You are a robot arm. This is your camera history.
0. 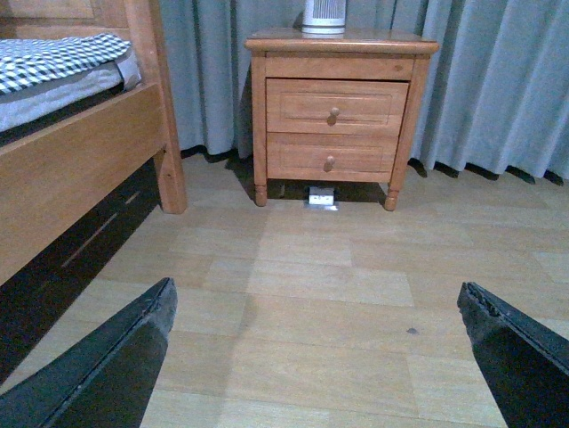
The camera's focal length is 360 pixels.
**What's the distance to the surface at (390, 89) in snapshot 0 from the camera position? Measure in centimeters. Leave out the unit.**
93.7

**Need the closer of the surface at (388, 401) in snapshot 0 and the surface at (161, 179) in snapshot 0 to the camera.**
surface at (388, 401) in snapshot 0

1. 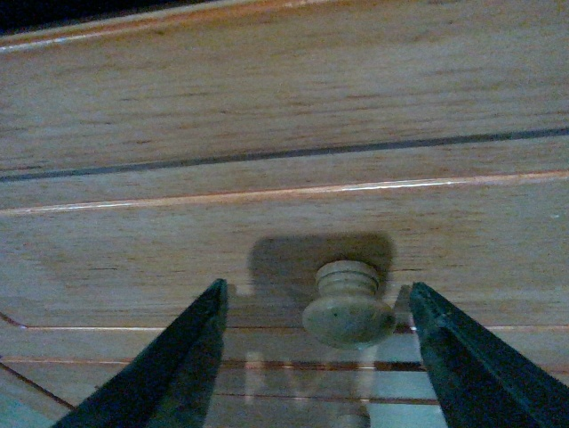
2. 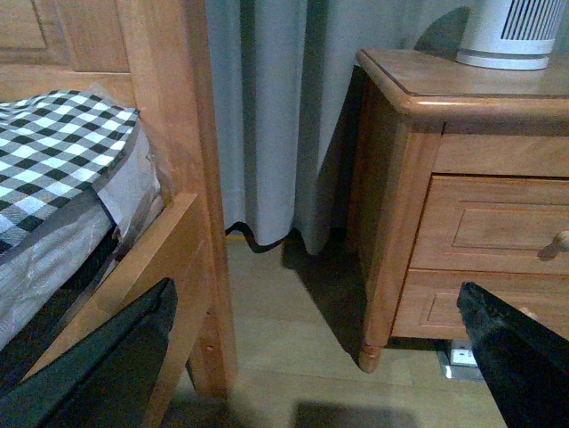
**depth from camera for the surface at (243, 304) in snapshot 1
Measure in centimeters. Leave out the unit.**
12.0

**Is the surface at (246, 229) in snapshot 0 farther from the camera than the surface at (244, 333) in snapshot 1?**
Yes.

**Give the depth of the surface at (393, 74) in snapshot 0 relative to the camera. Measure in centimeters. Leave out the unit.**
90.8

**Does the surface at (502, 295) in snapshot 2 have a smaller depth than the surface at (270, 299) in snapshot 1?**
No.

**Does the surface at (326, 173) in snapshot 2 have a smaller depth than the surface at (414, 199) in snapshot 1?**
No.

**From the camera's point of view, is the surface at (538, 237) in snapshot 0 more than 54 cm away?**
Yes.

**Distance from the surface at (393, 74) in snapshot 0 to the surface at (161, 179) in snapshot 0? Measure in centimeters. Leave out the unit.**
69.3

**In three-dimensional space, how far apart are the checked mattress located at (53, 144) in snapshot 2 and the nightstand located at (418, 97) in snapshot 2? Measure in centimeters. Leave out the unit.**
32.8

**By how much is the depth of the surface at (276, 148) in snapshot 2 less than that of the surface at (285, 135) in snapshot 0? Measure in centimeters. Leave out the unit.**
24.4

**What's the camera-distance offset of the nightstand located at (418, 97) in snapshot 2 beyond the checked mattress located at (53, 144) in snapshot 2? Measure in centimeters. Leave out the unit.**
9.8

